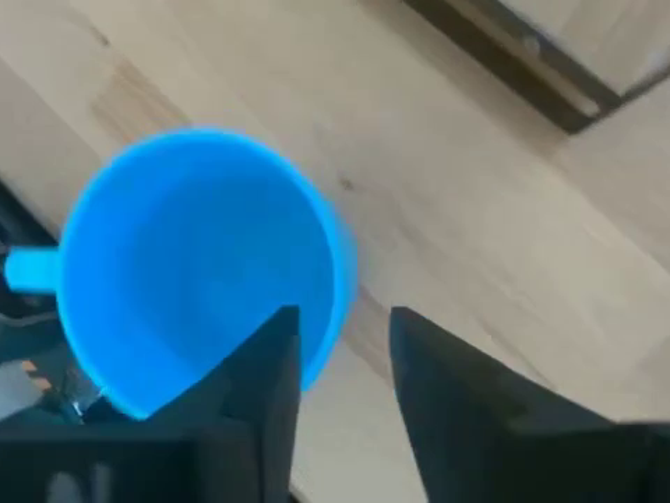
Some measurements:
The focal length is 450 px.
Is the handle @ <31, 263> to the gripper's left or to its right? Left, judging by the image.
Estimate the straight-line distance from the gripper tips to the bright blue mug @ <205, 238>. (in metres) I estimate 0.090 m.
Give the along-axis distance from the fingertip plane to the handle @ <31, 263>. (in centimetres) 4.6 cm more.
